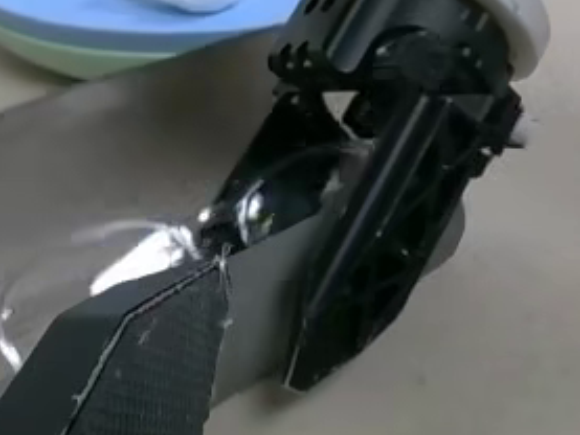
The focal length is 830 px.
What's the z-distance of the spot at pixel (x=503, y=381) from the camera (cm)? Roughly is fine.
23 cm.

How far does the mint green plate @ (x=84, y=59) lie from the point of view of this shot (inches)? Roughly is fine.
15 in.

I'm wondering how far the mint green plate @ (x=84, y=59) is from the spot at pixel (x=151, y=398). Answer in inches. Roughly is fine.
12 in.

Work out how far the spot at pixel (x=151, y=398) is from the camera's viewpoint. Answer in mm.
81 mm.

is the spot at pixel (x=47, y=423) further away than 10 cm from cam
No.

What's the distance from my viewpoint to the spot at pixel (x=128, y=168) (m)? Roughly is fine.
0.27 m.

